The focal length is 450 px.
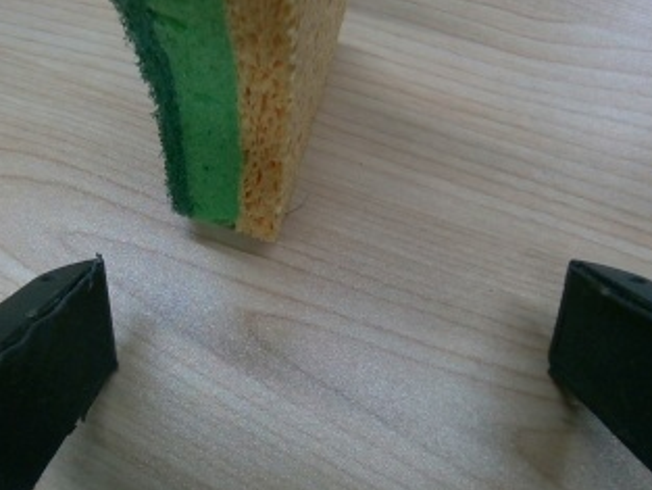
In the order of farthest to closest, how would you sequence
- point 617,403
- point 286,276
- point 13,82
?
point 13,82 > point 286,276 > point 617,403

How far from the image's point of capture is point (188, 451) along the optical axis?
86 mm

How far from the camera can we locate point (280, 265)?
105 mm

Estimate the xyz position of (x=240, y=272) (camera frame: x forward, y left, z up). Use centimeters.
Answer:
(10.4, 2.0, -0.6)

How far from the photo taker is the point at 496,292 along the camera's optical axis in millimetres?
105

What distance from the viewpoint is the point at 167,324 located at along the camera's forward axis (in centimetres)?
9.7

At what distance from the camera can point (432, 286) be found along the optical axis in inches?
4.13

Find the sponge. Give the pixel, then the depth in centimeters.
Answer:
(240, 99), 7.1 centimeters

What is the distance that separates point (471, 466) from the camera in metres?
0.088

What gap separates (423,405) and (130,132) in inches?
3.96

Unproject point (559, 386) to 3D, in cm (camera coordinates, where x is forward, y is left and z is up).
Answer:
(9.6, -4.8, -2.9)

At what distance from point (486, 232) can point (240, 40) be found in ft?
0.251

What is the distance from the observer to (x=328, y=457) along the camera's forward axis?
0.087 m

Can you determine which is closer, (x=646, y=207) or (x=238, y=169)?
(x=238, y=169)

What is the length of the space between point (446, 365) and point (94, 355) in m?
0.069

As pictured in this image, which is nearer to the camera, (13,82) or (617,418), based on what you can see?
(617,418)

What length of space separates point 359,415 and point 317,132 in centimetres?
7.3

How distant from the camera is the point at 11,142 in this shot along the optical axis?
0.117 meters
